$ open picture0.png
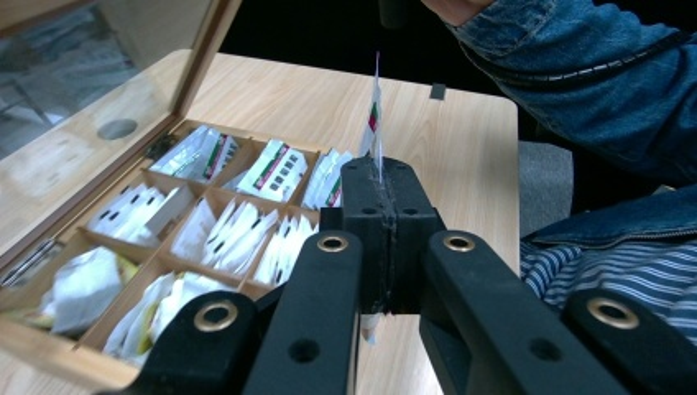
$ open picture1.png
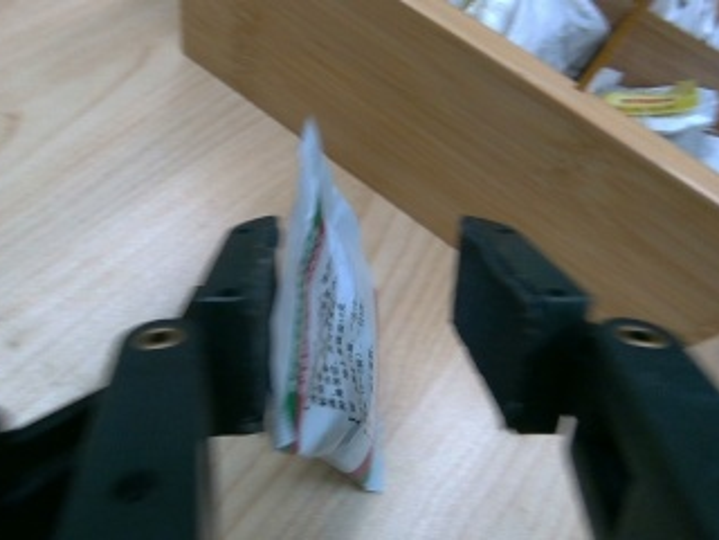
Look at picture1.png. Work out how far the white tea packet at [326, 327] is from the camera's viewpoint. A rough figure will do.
9 centimetres

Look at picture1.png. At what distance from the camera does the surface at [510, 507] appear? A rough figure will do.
15 centimetres

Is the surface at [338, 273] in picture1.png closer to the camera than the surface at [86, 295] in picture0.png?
yes

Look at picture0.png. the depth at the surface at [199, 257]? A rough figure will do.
25 centimetres

